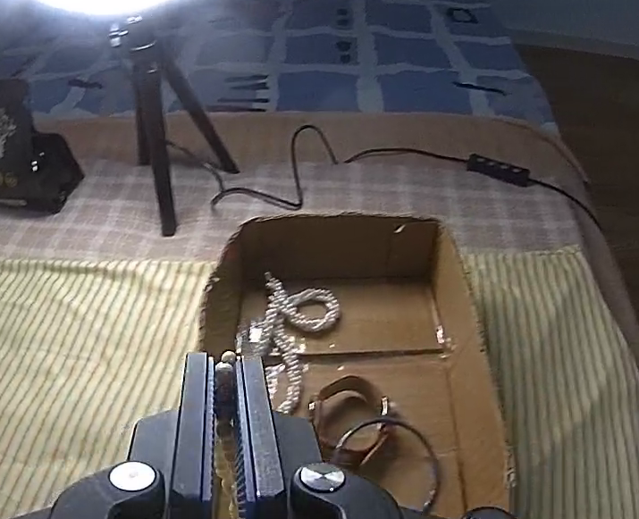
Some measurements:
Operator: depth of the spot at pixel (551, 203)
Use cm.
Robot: 53.6cm
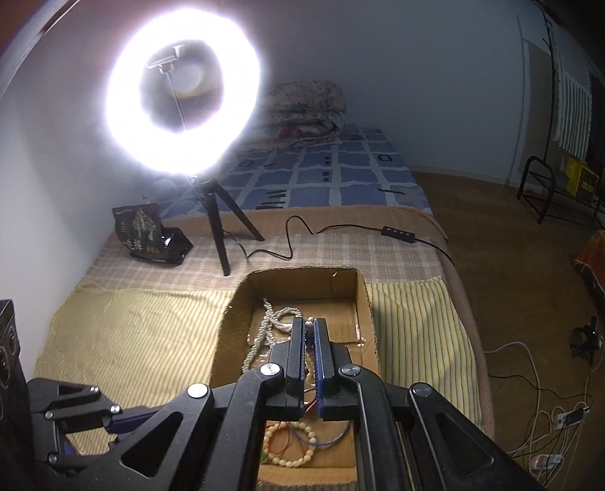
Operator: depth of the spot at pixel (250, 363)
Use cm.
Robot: 28.7cm
